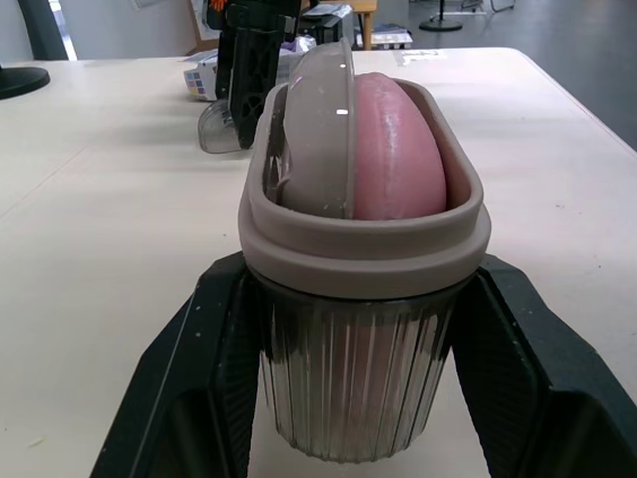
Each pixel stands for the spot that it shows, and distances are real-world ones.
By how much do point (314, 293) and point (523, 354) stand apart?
3.1 centimetres

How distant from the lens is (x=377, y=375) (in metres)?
0.081

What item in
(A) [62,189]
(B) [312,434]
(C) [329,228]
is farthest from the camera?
(A) [62,189]

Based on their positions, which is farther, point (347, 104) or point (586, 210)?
point (586, 210)

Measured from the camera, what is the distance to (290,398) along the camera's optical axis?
0.305 ft

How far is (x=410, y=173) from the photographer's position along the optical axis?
73mm

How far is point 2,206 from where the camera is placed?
27.8 centimetres

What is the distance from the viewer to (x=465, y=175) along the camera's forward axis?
0.074m

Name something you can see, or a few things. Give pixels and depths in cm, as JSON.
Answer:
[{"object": "pink soap bar", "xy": [392, 146], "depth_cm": 7.4}]

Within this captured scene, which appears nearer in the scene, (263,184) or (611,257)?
(263,184)

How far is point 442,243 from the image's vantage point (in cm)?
6.7

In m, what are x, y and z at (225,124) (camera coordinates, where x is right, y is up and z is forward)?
(-0.066, 0.080, 0.313)

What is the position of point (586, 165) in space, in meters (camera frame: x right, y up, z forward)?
(0.173, 0.047, 0.287)

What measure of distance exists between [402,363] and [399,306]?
0.017m

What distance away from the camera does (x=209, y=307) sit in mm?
68

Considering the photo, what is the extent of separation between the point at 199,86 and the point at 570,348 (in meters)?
0.411

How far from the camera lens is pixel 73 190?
28.9cm

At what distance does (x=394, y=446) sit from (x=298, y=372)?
3.3 centimetres
